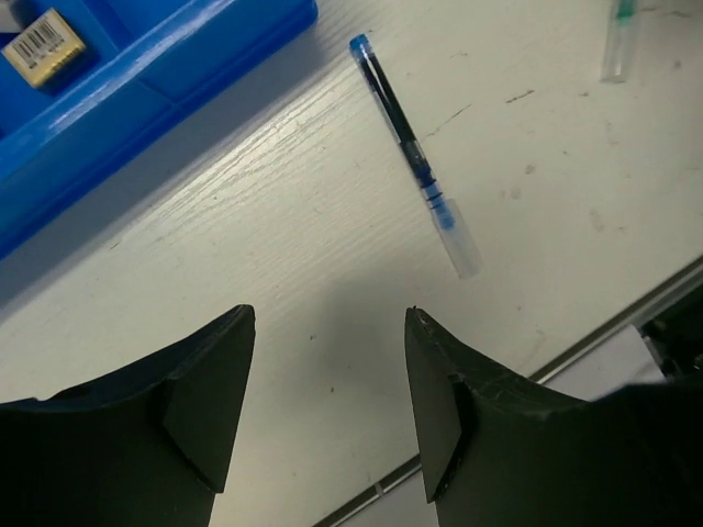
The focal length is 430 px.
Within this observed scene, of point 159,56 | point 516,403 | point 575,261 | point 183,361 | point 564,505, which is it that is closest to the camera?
point 564,505

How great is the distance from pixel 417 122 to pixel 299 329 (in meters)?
0.134

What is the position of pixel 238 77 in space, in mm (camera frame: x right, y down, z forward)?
(-54, -99, 222)

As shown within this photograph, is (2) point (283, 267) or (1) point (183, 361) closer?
(1) point (183, 361)

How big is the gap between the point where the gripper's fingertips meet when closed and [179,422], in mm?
71

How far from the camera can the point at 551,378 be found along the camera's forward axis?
0.263 metres

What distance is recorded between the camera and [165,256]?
238 millimetres

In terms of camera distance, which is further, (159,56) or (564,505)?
(159,56)

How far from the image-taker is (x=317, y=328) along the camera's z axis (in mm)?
250

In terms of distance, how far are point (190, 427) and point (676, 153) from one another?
0.959 ft

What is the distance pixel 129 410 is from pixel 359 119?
0.199 m

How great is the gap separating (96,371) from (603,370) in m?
0.303

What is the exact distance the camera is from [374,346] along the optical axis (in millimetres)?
254

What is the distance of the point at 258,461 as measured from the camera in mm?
261

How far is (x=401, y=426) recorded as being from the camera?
10.39 inches

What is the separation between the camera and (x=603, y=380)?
0.868 ft

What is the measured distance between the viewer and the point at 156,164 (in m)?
0.229

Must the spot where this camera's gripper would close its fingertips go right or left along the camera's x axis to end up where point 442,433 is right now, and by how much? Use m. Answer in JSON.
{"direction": "right", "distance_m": 0.026}

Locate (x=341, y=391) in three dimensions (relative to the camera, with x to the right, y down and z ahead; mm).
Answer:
(-1, 74, 257)

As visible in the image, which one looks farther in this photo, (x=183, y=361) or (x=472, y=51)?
(x=472, y=51)

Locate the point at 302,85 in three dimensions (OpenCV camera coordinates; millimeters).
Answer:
(-21, -97, 228)

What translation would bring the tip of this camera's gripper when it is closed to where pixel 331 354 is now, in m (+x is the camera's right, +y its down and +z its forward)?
(-0.002, 0.034, 0.104)

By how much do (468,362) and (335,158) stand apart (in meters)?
0.166

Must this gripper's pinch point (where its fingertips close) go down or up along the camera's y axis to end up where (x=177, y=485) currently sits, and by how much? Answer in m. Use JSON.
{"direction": "down", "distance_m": 0.027}

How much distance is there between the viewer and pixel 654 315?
26.2cm

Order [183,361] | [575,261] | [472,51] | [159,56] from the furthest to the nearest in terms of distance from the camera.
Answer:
1. [575,261]
2. [472,51]
3. [159,56]
4. [183,361]

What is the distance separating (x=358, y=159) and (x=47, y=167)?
0.474 ft
